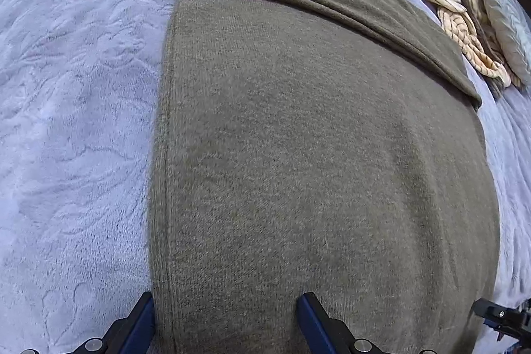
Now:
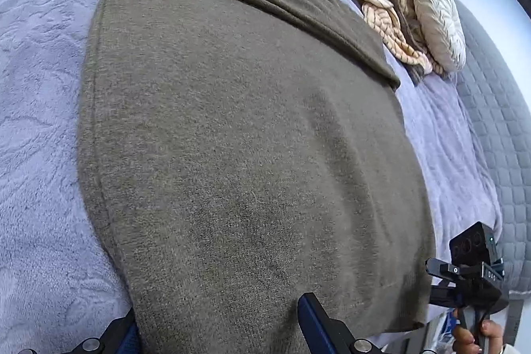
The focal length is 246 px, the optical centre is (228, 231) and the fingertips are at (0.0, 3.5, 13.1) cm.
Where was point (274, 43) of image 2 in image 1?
[355, 64]
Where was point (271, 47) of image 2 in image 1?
[352, 69]
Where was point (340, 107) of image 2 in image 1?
[422, 137]
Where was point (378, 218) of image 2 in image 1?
[449, 261]
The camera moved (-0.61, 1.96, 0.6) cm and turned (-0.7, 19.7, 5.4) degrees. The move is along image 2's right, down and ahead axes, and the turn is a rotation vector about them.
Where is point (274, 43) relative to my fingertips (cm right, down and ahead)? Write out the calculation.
Match in image 1: (355, 64)
Lens distortion: too large to triangulate
Depth by eye ≈ 16.4 cm
Right of the camera ≈ 4.0 cm
Down from the camera ≈ -16.2 cm
Offset = (right, down, depth) - fingertips = (4.0, -16.2, 16.4) - (0.0, 3.5, 13.1) = (4.0, -19.7, 3.3) cm
Is that point where the fingertips would close? no
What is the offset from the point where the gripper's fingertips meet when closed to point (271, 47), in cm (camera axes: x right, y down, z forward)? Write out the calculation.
Match in image 1: (352, 69)
Lens distortion: too large to triangulate
Depth by eye ≈ 16.1 cm
Right of the camera ≈ 3.6 cm
Down from the camera ≈ -15.3 cm
Offset = (right, down, depth) - fingertips = (3.6, -15.3, 16.1) - (0.0, 3.5, 13.1) = (3.6, -18.8, 3.0) cm
Is that point where the fingertips would close? no
